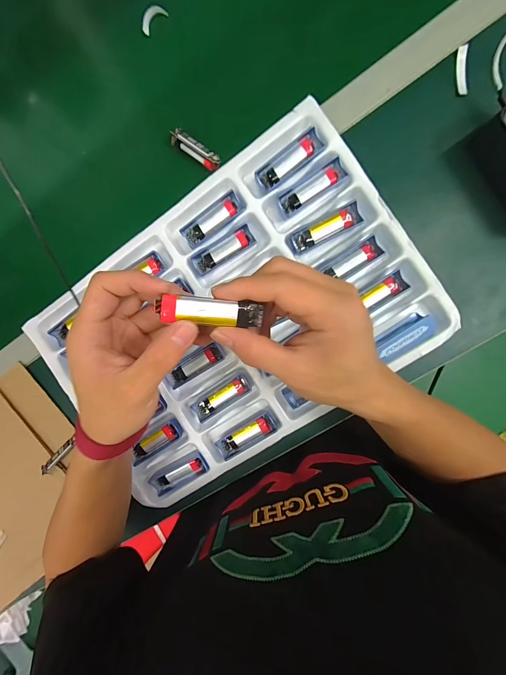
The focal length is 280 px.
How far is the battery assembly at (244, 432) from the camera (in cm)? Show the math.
Edges: (222, 447), (270, 422)
True size ~ 7.0 cm
Size in the image = sqrt((270 - 222)**2 + (447 - 422)**2) = 54 px
Depth = focal length * true size / size in the image = 280 * 7.0 / 54 = 36.3 cm
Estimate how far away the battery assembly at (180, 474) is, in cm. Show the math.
Edges: (158, 483), (202, 462)
True size ~ 6.7 cm
Size in the image = sqrt((202 - 158)**2 + (483 - 462)**2) = 49 px
Depth = focal length * true size / size in the image = 280 * 6.7 / 49 = 38.3 cm
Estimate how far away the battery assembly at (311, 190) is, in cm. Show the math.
Edges: (283, 210), (339, 170)
True size ~ 8.0 cm
Size in the image = sqrt((339 - 283)**2 + (210 - 170)**2) = 69 px
Depth = focal length * true size / size in the image = 280 * 8.0 / 69 = 32.5 cm
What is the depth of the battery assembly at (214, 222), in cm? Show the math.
Edges: (187, 241), (235, 203)
True size ~ 7.6 cm
Size in the image = sqrt((235 - 187)**2 + (241 - 203)**2) = 61 px
Depth = focal length * true size / size in the image = 280 * 7.6 / 61 = 34.9 cm
